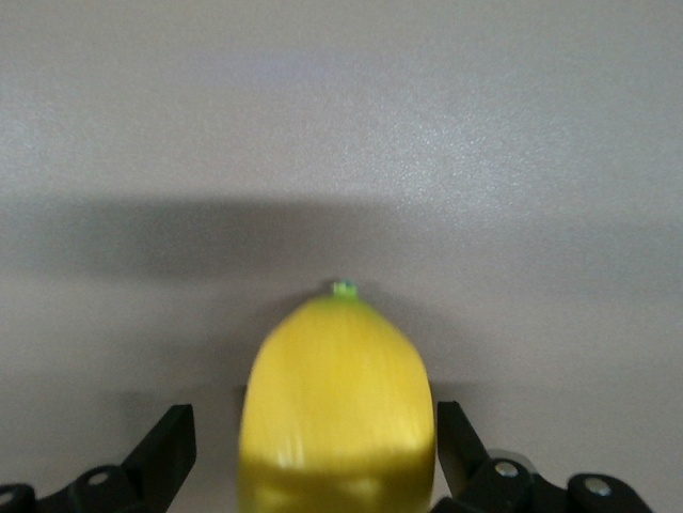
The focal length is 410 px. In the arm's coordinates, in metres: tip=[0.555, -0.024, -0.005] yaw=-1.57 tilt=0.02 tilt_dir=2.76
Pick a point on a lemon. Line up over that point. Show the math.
Lemon: pixel (336, 412)
Where the gripper would land: (316, 408)
Error right in the image ≈ 0.009 m
Error up in the image ≈ 0.024 m
Image right, in the arm's axes = (cos(yaw), sin(yaw)) = (cos(-1.57), sin(-1.57)) = (0.001, -1.000)
Image up, in the arm's axes = (-sin(yaw), cos(yaw)) = (1.000, 0.001)
Move = error right * image right + error up * image up = 0.009 * (0.001, -1.000) + 0.024 * (1.000, 0.001) = (0.024, -0.009) m
New position = tip + move = (0.555, -0.024) + (0.024, -0.009) = (0.579, -0.033) m
Length of the move = sqrt(0.024^2 + (-0.009)^2) = 0.026 m
Already lined up (within 0.02 m)? 0.026 >= 0.02, so no
